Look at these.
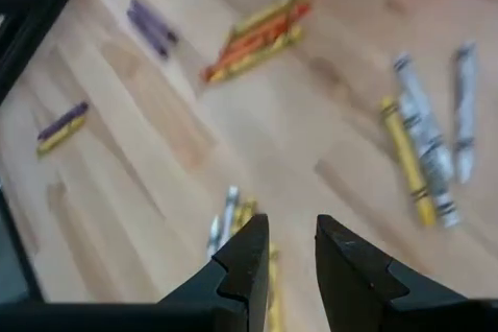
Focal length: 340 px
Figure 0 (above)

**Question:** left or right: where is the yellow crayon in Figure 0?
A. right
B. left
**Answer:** A. right

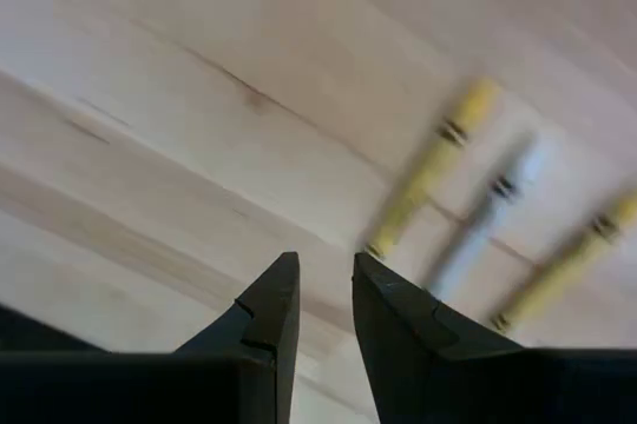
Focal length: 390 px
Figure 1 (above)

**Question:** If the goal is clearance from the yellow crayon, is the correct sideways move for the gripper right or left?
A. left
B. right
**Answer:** A. left

